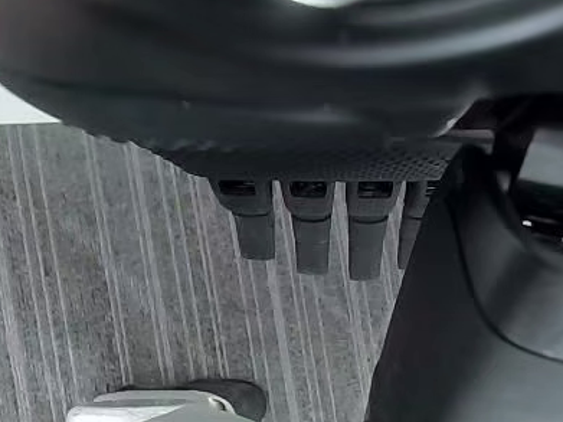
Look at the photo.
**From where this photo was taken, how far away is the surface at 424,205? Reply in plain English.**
The estimated depth of the surface at 424,205 from the camera is 116 mm.

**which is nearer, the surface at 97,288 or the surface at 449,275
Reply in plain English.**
Looking at the surface at 97,288 and the surface at 449,275, what sits nearer the lens is the surface at 449,275.

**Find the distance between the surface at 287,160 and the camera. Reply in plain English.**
The surface at 287,160 sits 90 mm from the camera.

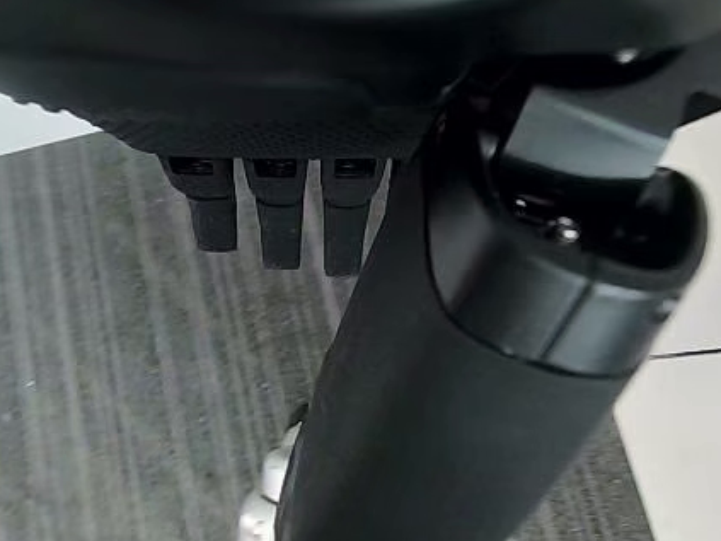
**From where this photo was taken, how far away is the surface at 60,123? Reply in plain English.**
The estimated depth of the surface at 60,123 from the camera is 581 mm.

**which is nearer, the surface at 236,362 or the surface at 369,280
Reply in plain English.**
Looking at the surface at 236,362 and the surface at 369,280, what sits nearer the lens is the surface at 369,280.

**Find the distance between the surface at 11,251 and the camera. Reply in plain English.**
The surface at 11,251 sits 579 mm from the camera.

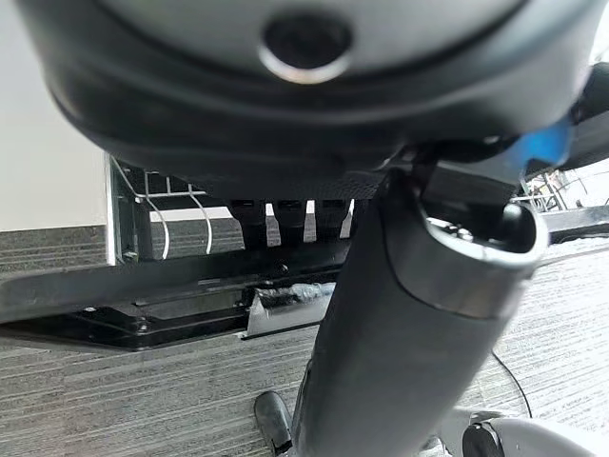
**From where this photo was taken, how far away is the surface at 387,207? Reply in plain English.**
The estimated depth of the surface at 387,207 from the camera is 62 mm.

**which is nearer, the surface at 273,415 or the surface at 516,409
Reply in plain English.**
Looking at the surface at 273,415 and the surface at 516,409, what sits nearer the lens is the surface at 273,415.

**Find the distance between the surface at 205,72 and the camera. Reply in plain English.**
The surface at 205,72 sits 47 mm from the camera.

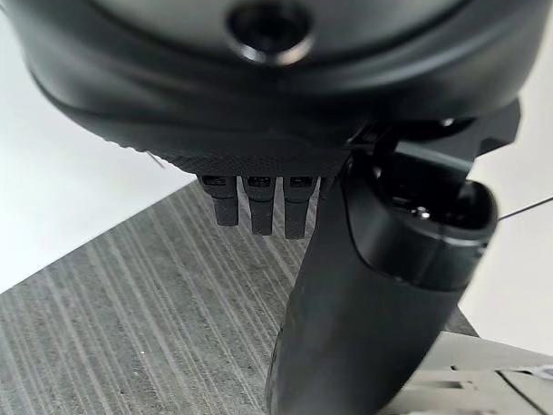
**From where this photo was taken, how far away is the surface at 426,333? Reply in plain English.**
The estimated depth of the surface at 426,333 from the camera is 60 mm.

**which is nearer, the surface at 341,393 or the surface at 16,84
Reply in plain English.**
Looking at the surface at 341,393 and the surface at 16,84, what sits nearer the lens is the surface at 341,393.

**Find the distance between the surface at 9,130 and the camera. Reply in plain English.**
The surface at 9,130 sits 344 mm from the camera.

